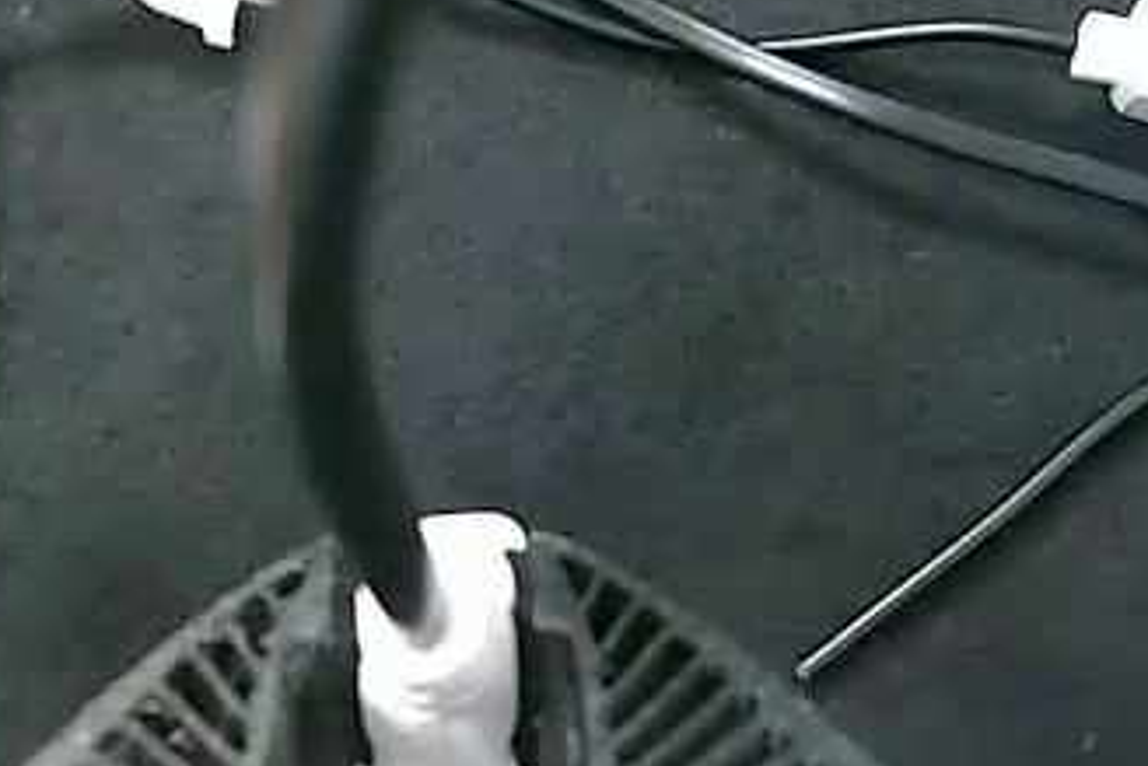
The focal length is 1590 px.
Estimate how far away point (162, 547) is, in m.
0.234
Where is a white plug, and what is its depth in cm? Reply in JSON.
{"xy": [435, 739], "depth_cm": 12.5}
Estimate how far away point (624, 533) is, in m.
0.229
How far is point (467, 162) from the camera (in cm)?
25.1
